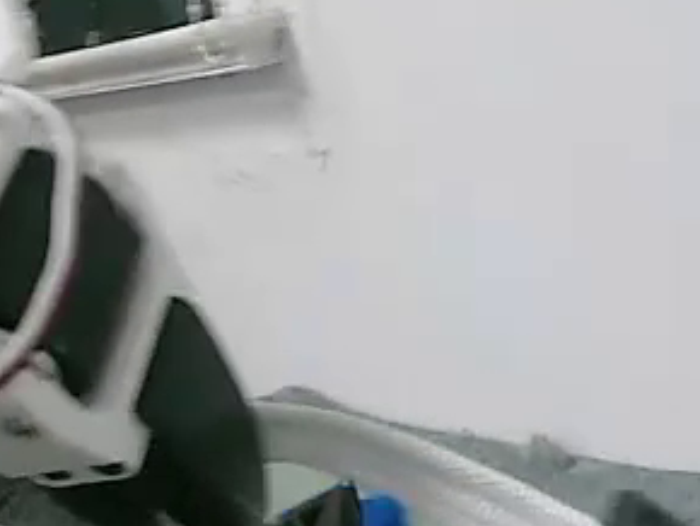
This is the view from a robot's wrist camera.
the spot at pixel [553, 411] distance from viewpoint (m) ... 0.614
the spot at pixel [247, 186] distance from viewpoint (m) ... 0.743
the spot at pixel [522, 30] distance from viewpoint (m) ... 0.543
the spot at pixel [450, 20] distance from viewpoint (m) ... 0.573
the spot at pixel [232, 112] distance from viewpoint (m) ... 0.727
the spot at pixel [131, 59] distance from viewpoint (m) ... 0.728
